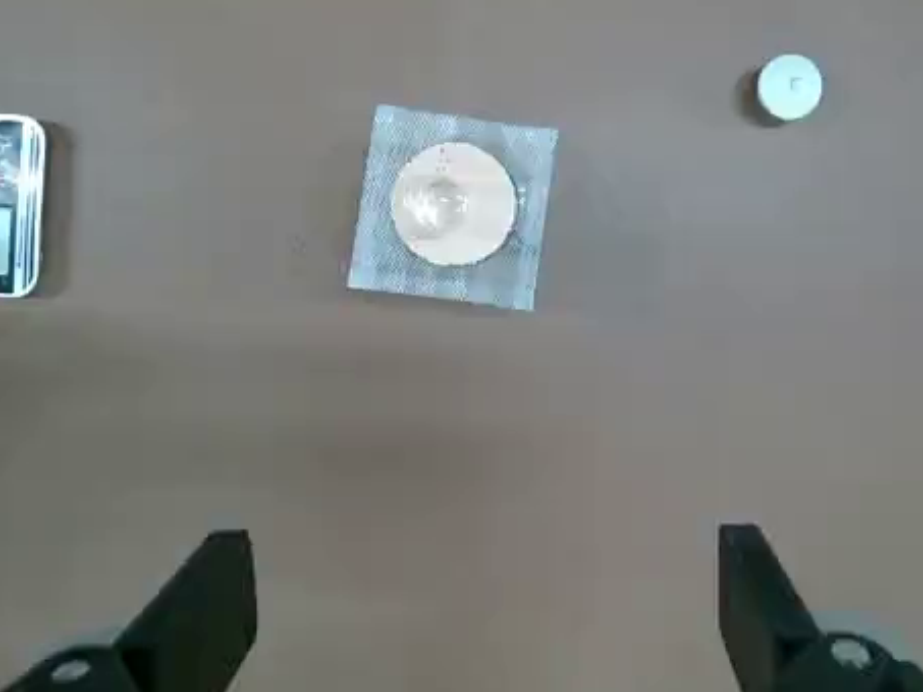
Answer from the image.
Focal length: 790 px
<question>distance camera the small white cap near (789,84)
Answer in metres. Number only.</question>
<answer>0.634</answer>
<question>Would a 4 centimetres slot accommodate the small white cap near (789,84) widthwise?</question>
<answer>Nope.</answer>
